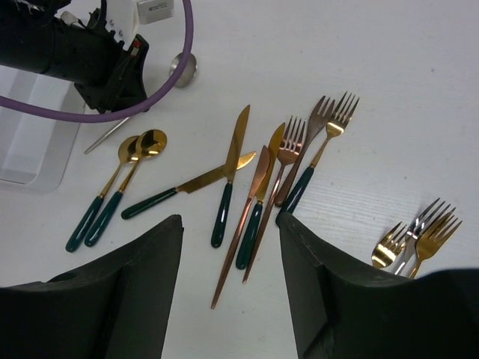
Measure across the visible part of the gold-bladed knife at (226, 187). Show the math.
Physical size ≈ 18.7 cm
Edges: (214, 247), (242, 111)
Size in the image = √((242 - 214)² + (247 - 111)²) = 139 px
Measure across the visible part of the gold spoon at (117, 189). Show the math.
Physical size ≈ 16.1 cm
Edges: (91, 226), (160, 130)
Size in the image = √((160 - 91)² + (226 - 130)²) = 118 px
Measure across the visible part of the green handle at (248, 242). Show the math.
Physical size ≈ 8.2 cm
Edges: (240, 268), (261, 204)
Size in the image = √((261 - 240)² + (268 - 204)²) = 67 px
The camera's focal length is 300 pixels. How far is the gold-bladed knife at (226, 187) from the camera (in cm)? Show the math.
Depth = focal length · physical size / size in the image = 300 · 18.7 / 139 = 40.4 cm
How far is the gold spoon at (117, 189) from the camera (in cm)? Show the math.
Depth = focal length · physical size / size in the image = 300 · 16.1 / 118 = 40.9 cm
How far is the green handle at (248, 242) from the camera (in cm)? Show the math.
Depth = focal length · physical size / size in the image = 300 · 8.2 / 67 = 36.7 cm
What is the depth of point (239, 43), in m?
0.441
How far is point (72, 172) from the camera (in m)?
0.425
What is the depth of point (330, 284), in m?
0.066
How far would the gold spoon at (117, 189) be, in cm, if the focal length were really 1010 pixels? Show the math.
Depth = focal length · physical size / size in the image = 1010 · 16.1 / 118 = 137.8 cm
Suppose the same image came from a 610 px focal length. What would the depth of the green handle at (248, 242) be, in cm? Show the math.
Depth = focal length · physical size / size in the image = 610 · 8.2 / 67 = 74.7 cm
